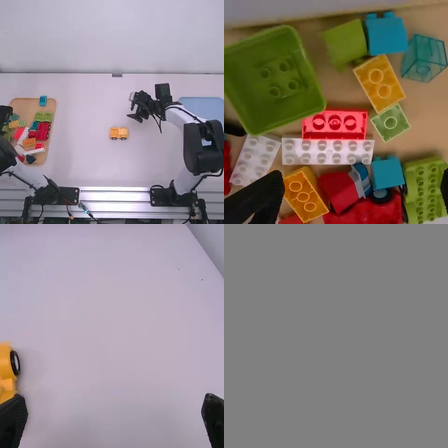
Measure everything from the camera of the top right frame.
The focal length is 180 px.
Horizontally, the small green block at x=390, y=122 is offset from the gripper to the right.
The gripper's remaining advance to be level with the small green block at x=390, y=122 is 3.6 in.
